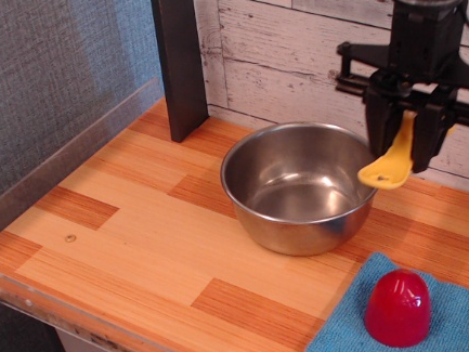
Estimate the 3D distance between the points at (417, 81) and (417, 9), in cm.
4.6
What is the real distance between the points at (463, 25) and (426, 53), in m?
0.042
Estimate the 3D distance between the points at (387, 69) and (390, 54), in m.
0.010
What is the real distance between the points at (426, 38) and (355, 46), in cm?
5.7
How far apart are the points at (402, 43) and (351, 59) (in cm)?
4.5
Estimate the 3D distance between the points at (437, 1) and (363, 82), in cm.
7.7
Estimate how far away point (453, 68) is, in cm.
38.4
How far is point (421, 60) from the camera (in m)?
0.370
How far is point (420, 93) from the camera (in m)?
0.399
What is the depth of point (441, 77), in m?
0.377
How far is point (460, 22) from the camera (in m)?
0.383
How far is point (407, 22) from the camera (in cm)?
36.0
